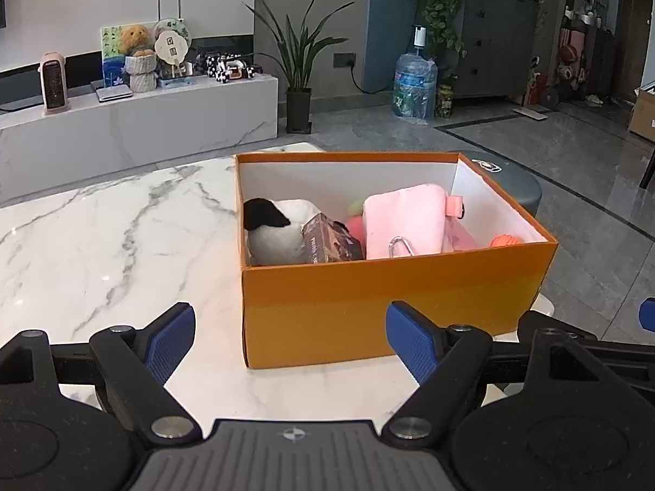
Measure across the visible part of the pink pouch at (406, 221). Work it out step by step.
Real size ≈ 9.7 cm
Opposite edges: (364, 225), (462, 216)
Apparent size = sqrt((462 - 364)^2 + (225 - 216)^2) = 98 px
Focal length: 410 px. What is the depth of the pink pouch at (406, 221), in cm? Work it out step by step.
Depth = focal length * real size / apparent size = 410 * 9.7 / 98 = 40.6 cm
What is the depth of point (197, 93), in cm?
166.6
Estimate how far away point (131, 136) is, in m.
1.593
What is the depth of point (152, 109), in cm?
158.9
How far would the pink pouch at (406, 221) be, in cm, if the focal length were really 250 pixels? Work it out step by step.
Depth = focal length * real size / apparent size = 250 * 9.7 / 98 = 24.7 cm
